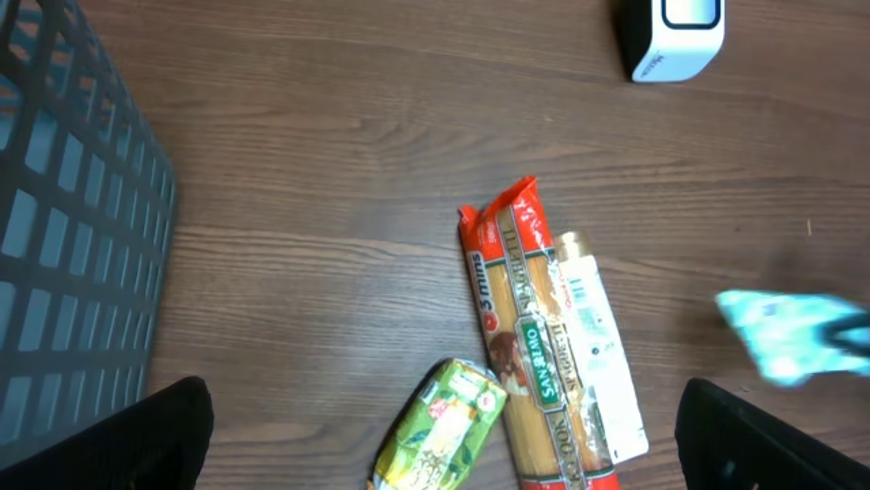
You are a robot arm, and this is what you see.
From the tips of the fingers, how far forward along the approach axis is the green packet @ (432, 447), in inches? It's 6.9 inches.
